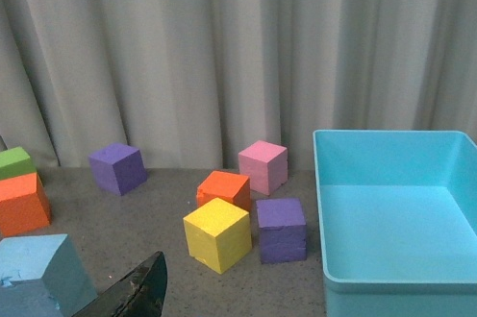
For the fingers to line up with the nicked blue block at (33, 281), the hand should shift 212mm left.
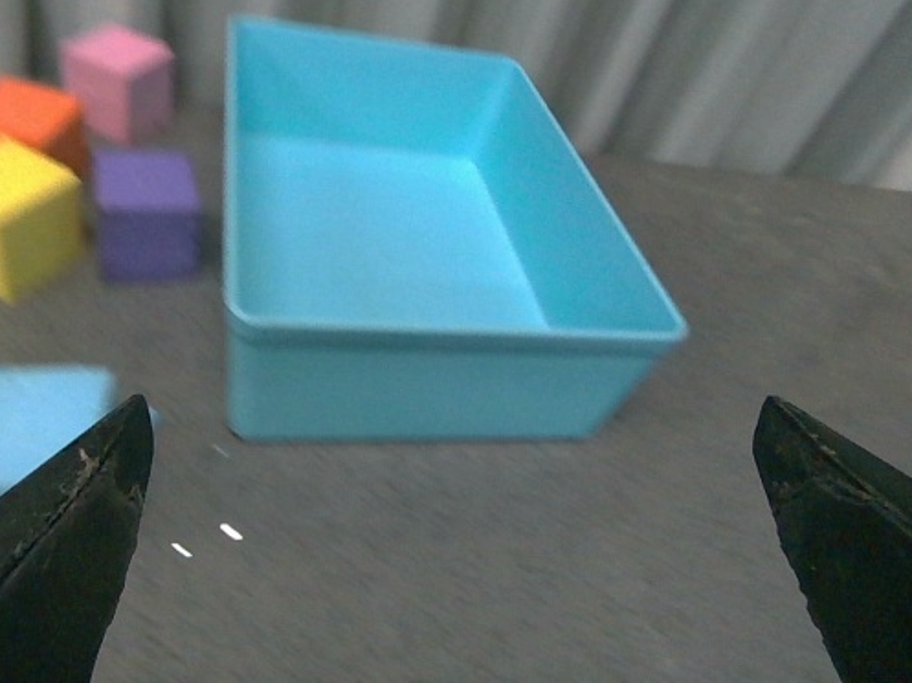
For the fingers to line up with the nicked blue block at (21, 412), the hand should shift 160mm left.
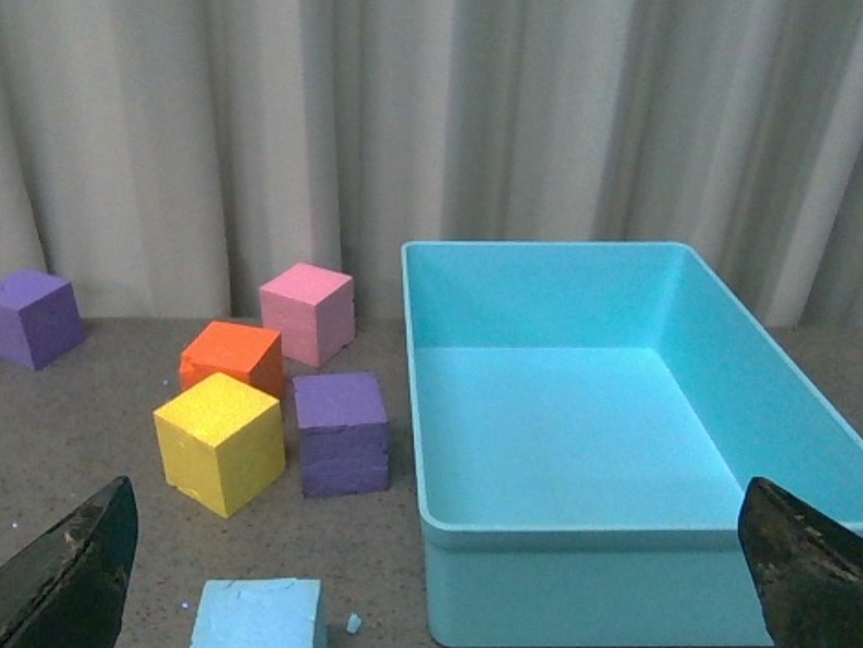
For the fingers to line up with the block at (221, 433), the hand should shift 96mm left.
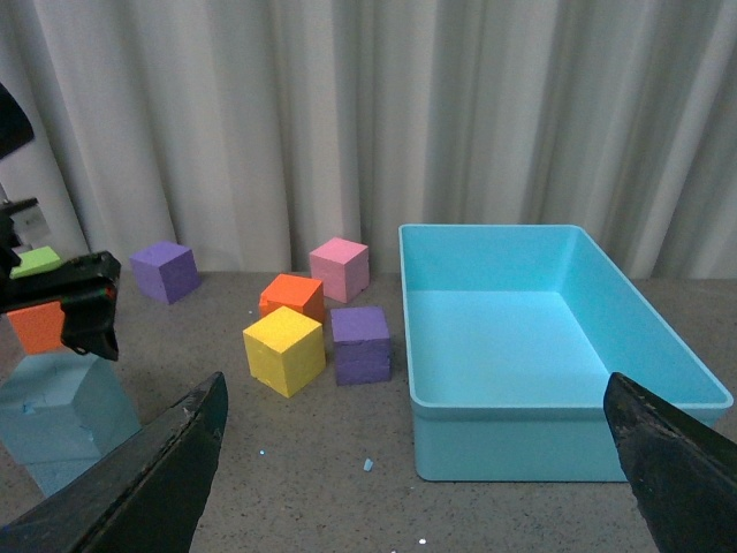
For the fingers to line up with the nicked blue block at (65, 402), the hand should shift 212mm left.
